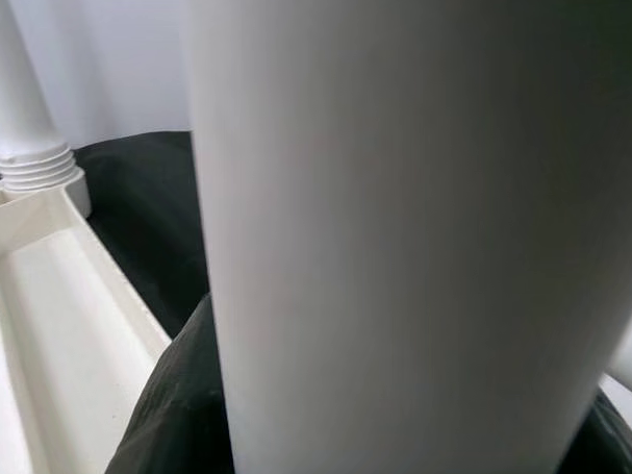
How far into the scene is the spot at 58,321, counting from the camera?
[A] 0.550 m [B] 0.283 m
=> [B] 0.283 m
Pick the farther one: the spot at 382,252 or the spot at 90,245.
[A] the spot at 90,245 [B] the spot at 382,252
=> [A] the spot at 90,245
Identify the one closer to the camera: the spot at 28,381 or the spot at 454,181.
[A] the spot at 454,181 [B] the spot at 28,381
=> [A] the spot at 454,181
